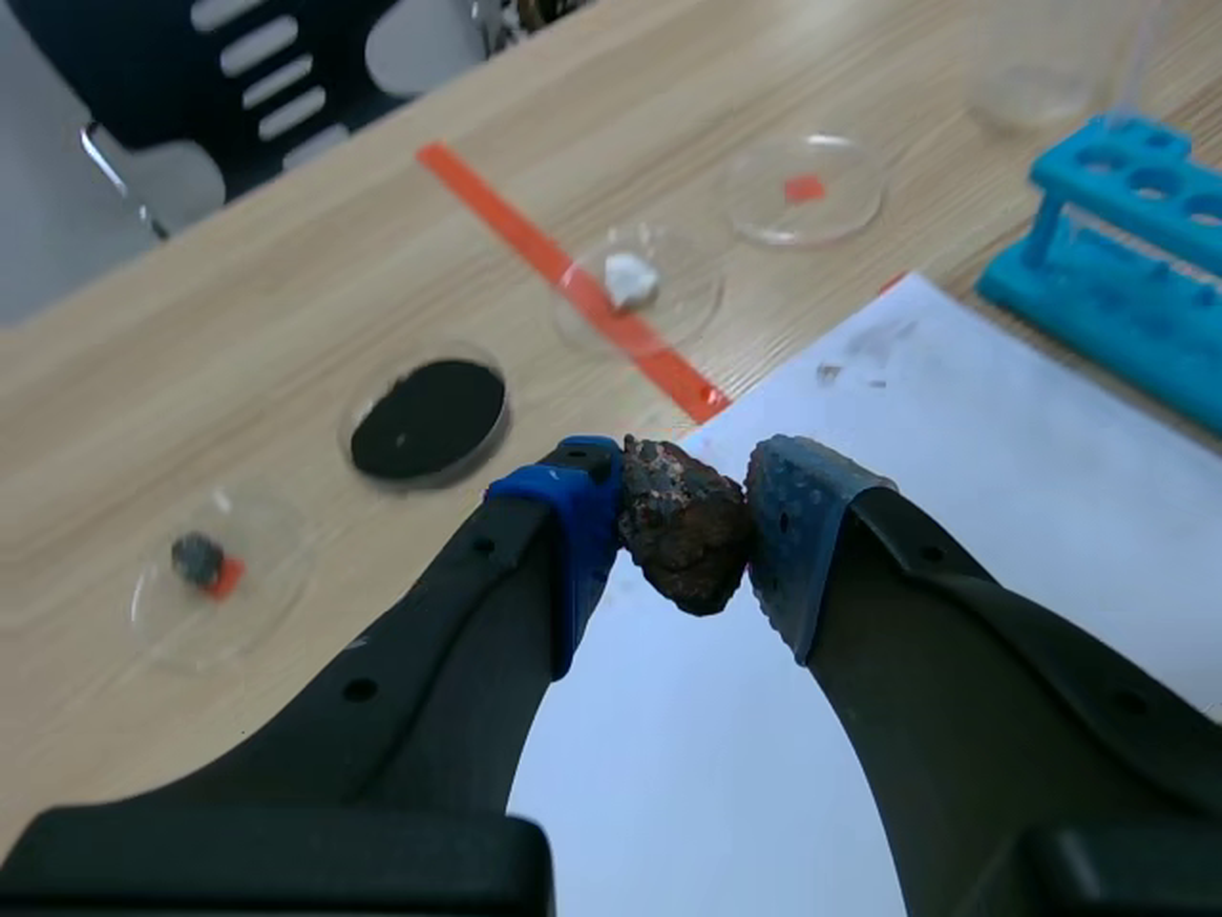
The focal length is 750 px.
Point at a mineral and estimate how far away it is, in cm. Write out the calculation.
Position in the image: (682, 549)
Endpoints: (681, 609), (690, 454)
Size in the image = √((690 - 681)² + (609 - 454)²) = 155 px
Physical size ≈ 2.9 cm
Distance from the camera = focal length × physical size / size in the image = 750 × 2.9 / 155 = 14.0 cm
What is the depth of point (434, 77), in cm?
125.4
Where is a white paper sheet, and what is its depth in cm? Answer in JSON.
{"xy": [991, 497], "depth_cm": 30.3}
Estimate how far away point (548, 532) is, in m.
0.112
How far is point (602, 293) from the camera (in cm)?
41.1
